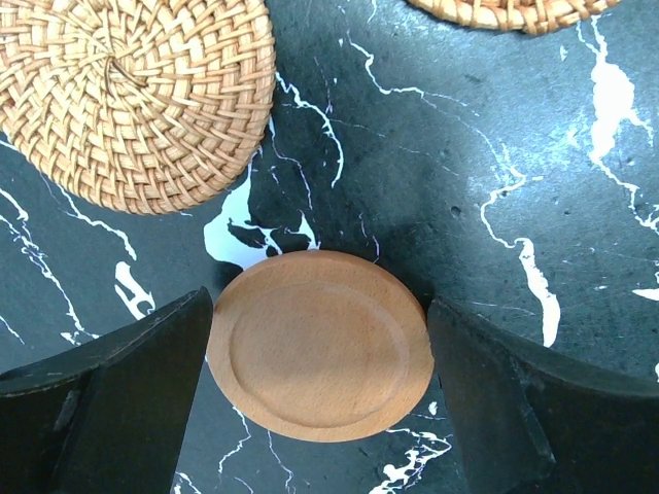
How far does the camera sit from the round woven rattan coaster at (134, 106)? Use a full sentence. The round woven rattan coaster at (134, 106) appears at a camera distance of 0.126 meters.
